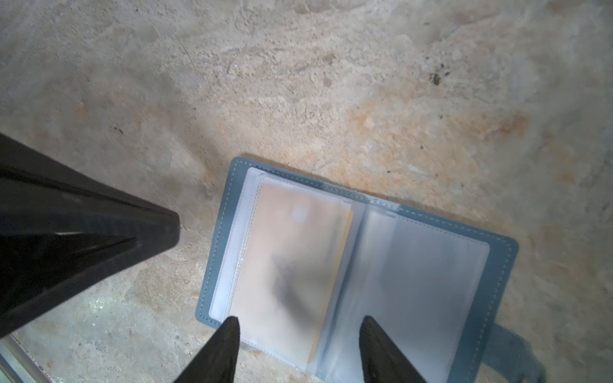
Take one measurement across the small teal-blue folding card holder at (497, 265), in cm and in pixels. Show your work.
Physical size ~ 15.9 cm
Opposite edges: (211, 247), (490, 331)
Size in the image = sqrt((490 - 211)**2 + (331 - 247)**2) = 291 px
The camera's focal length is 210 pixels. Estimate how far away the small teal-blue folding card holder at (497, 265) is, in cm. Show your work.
Distance from the camera = focal length * physical size / size in the image = 210 * 15.9 / 291 = 11.5 cm
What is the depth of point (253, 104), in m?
0.14
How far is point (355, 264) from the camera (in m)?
0.12
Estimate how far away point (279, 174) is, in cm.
13.1
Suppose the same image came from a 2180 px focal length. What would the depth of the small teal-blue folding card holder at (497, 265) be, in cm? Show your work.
Distance from the camera = focal length * physical size / size in the image = 2180 * 15.9 / 291 = 119.1 cm
